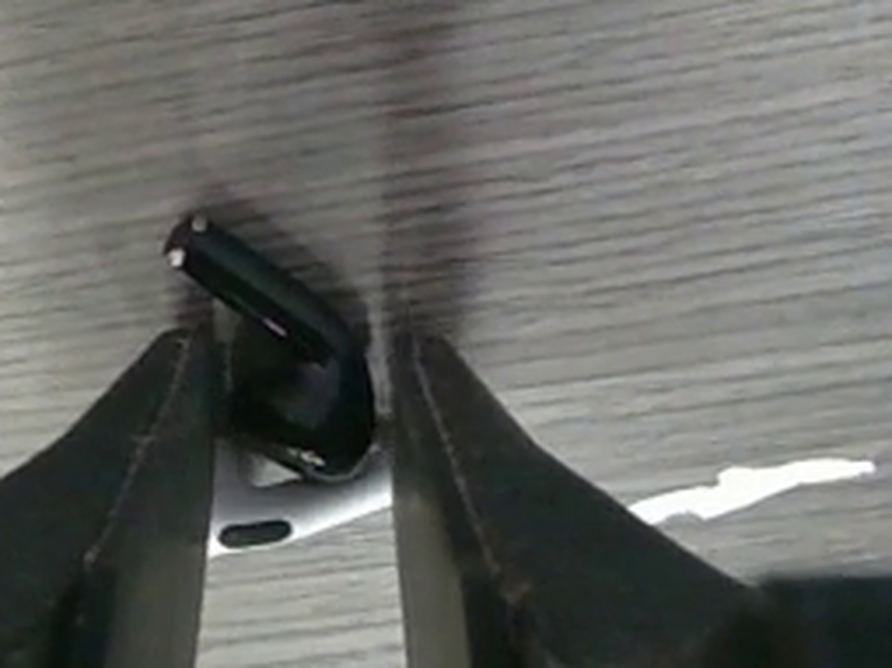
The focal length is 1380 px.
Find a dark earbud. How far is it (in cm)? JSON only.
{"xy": [306, 403], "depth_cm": 14.5}
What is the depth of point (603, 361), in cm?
14.8
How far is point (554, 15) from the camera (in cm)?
12.6
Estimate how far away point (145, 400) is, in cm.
12.0
